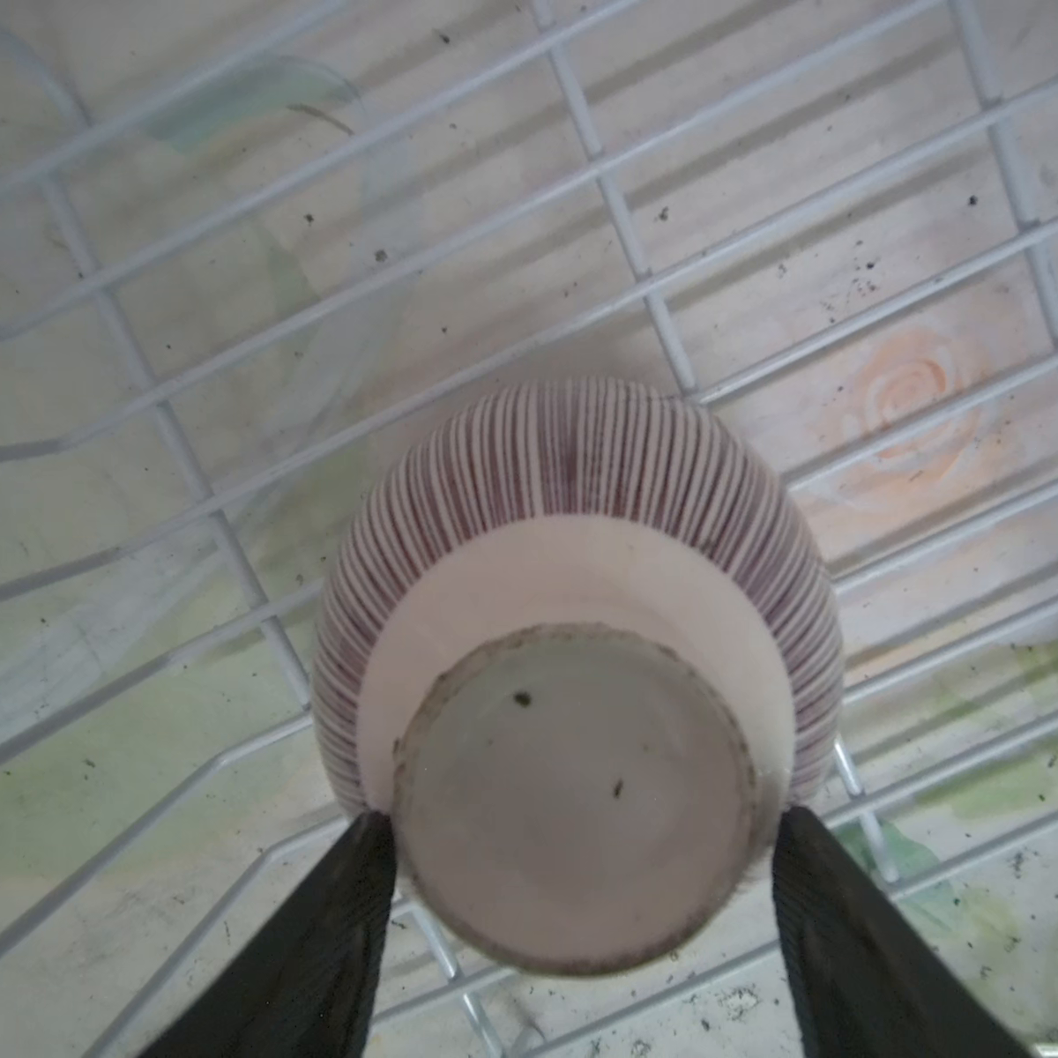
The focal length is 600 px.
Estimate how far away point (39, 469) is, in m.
0.157
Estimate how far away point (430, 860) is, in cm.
8.4
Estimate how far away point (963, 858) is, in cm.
17.4
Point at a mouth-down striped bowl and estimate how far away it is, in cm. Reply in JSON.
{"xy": [582, 644], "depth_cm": 8.1}
